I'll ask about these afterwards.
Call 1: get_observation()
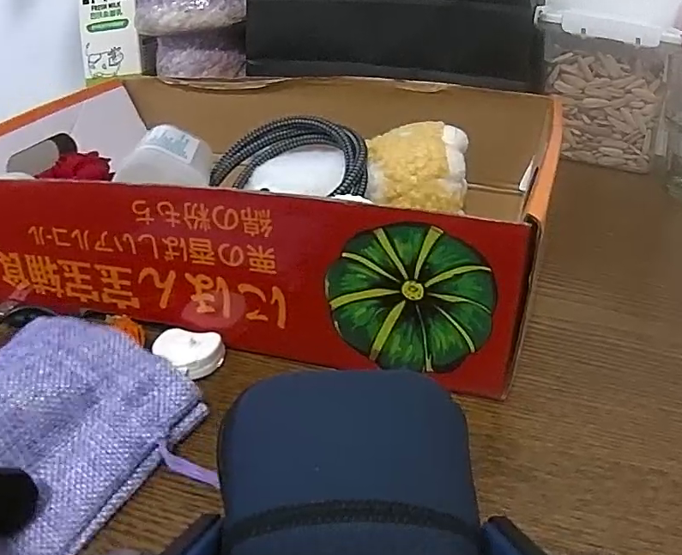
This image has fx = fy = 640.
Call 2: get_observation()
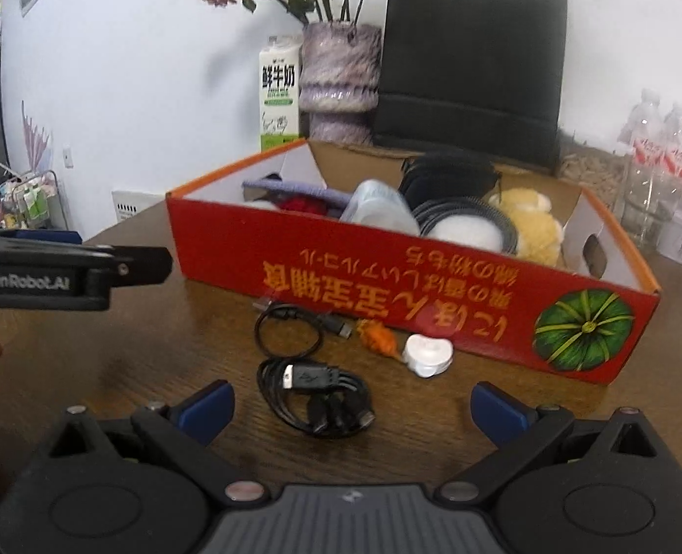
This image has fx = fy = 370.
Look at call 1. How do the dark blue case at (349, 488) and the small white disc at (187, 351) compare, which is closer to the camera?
The dark blue case
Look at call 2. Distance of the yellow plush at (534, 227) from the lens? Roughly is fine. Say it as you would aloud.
Twenty-five centimetres
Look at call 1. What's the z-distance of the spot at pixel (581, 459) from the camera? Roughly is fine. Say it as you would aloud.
Twenty centimetres
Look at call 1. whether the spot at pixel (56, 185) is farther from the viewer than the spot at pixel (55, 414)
Yes
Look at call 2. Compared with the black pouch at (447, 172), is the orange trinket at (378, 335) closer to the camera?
Yes
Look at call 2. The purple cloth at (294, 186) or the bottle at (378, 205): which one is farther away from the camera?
The purple cloth
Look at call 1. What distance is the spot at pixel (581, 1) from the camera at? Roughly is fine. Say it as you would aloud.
Fifty-four centimetres
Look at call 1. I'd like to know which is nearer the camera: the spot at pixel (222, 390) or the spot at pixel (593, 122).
The spot at pixel (222, 390)
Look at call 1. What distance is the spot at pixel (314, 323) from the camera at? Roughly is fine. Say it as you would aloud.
Twenty-four centimetres
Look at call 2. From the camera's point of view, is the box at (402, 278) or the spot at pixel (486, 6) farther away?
The spot at pixel (486, 6)
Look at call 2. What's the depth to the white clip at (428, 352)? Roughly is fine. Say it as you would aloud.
Twenty centimetres
